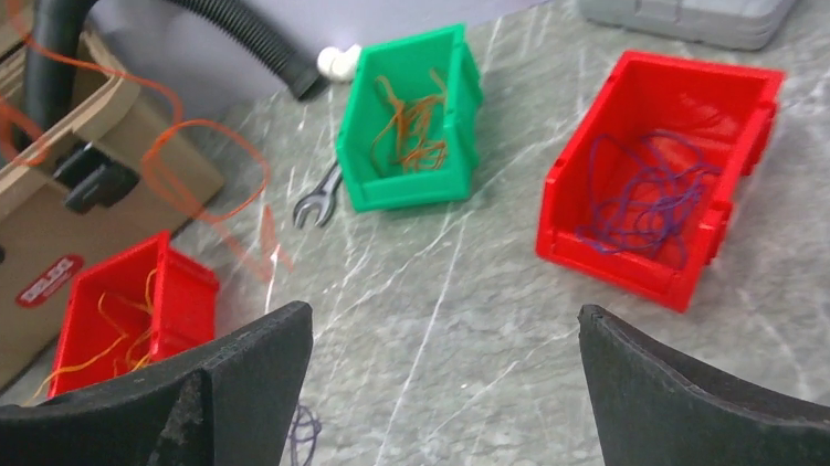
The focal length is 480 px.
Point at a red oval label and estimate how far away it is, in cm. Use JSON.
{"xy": [56, 276], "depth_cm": 52.9}
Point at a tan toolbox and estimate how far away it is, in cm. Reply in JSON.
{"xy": [46, 241], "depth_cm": 50.2}
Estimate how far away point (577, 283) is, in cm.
39.5
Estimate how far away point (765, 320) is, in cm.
33.5
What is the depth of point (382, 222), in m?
0.497
